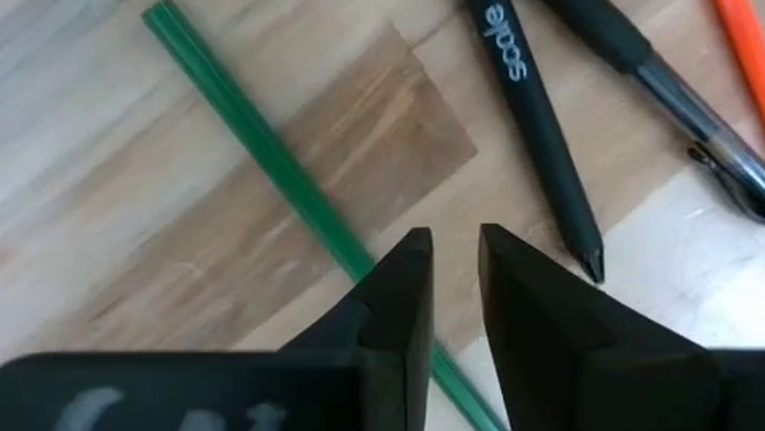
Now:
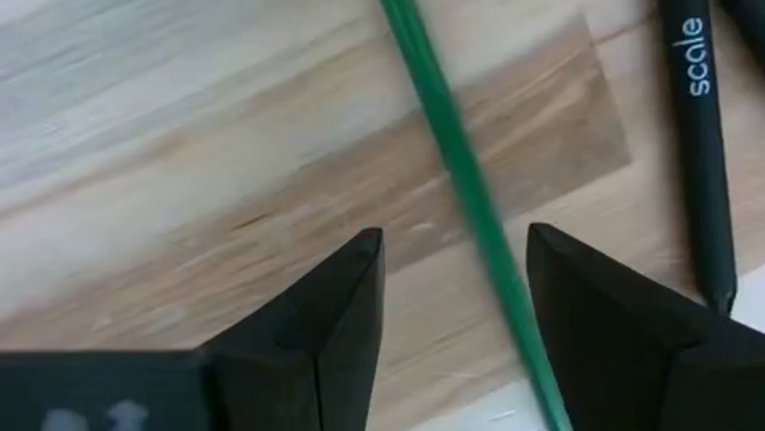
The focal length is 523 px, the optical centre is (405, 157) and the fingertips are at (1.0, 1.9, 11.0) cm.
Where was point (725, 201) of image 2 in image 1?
[571, 167]
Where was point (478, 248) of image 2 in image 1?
[347, 273]
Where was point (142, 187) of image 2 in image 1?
out of view
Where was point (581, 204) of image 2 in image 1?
[441, 203]
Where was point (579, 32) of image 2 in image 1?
[392, 41]
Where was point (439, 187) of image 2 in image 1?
[291, 225]
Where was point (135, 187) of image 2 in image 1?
out of view
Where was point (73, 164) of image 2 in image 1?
out of view
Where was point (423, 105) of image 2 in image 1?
[250, 152]
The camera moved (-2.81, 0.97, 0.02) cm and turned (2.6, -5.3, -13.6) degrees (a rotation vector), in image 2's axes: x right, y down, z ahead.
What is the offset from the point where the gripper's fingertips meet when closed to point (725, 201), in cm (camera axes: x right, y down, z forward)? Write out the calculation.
Match in image 1: (571, 167)
Lens distortion: small
Without the rotation = (571, 167) rotated by (-2.6, 5.3, 13.6) degrees = (616, 237)
Disparity in x = 616 - 725 = -109 px
Pixels from centre = 616 - 405 = 211 px
Depth = (focal length × move right - pixels from centre × move ahead) / disparity = (523 × (-2.81) - 211 × 0.02) / (-109) = (-1469.63 - 4.22) / (-109) = -1473.85 / (-109) = 13.5 cm
Right of the camera ≈ 8.4 cm
Down from the camera ≈ 1.2 cm
Offset = (right, down, depth) - fingertips = (8.4, 1.2, 13.5) - (1.0, 1.9, 11.0) = (7.4, -0.7, 2.5) cm
Between the fingers? no
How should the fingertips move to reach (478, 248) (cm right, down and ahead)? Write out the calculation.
Match in image 1: (347, 273)
Lens distortion: small
Without the rotation = (347, 273) rotated by (-2.6, 5.3, 13.6) degrees = (366, 286)
Disparity in x = 366 - 478 = -112 px
Pixels from centre = 366 - 405 = -39 px
Depth = (focal length × move right - pixels from centre × move ahead) / disparity = (523 × (-2.81) - (-39) × 0.02) / (-112) = (-1469.63 - (-0.78)) / (-112) = -1468.85 / (-112) = 13.1 cm
Right of the camera = (x - centre x) × depth / focal length = (478 - 405) × 13.1 / 523 = 1.8 cm
Down from the camera = (y - centre y) × depth / focal length = (248 - 157) × 13.1 / 523 = 2.3 cm
Offset = (right, down, depth) - fingertips = (1.8, 2.3, 13.1) - (1.0, 1.9, 11.0) = (0.8, 0.4, 2.1) cm
Between the fingers? no
